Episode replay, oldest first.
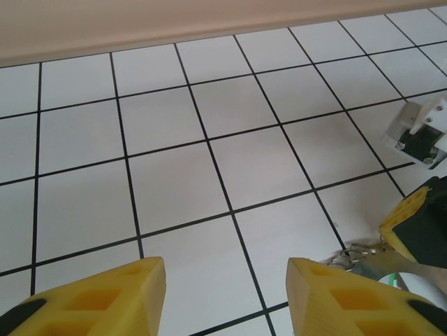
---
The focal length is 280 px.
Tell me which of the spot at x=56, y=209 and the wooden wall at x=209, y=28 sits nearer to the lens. the spot at x=56, y=209
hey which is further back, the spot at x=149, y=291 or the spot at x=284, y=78 the spot at x=284, y=78
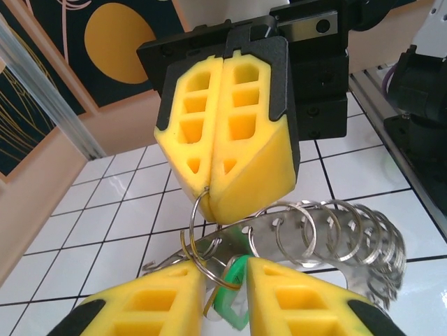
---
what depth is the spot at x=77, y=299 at 42 cm
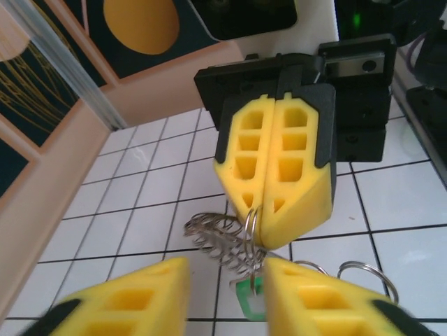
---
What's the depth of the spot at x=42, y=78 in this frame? 68 cm
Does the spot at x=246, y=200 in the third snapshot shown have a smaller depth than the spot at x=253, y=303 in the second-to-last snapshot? no
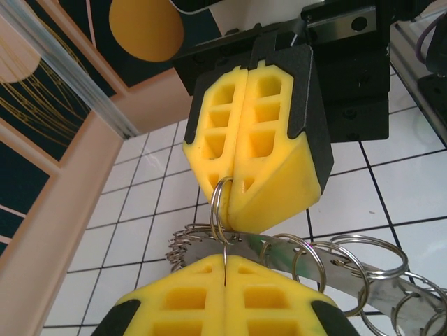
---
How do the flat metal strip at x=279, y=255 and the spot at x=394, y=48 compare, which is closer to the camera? the flat metal strip at x=279, y=255
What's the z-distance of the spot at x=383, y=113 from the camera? 13 cm
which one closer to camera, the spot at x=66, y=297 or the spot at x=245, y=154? the spot at x=245, y=154
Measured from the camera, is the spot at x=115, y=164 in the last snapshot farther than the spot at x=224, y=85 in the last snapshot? yes
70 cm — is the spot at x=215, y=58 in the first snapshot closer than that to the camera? yes
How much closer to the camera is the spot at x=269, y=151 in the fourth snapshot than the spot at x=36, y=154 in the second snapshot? 57 cm
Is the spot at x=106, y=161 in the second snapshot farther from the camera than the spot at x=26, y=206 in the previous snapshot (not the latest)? yes
